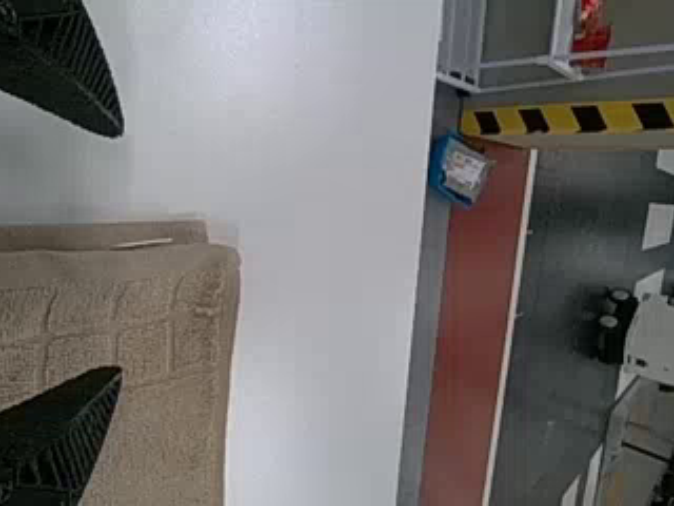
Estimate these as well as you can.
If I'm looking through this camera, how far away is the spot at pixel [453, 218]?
Estimated at 7.1 feet.
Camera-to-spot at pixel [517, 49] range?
The depth is 6.0 feet.
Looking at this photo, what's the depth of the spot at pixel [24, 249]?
0.6 feet from the camera.
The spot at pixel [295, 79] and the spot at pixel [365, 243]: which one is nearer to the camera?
The spot at pixel [295, 79], it seems.
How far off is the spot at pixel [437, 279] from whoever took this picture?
7.0 feet from the camera.
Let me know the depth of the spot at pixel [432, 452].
Roughly 7.8 feet.
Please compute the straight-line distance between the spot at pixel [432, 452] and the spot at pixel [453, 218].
It comes to 3.9 feet.
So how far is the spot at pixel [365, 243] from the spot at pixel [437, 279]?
Roughly 6.0 feet in a straight line.
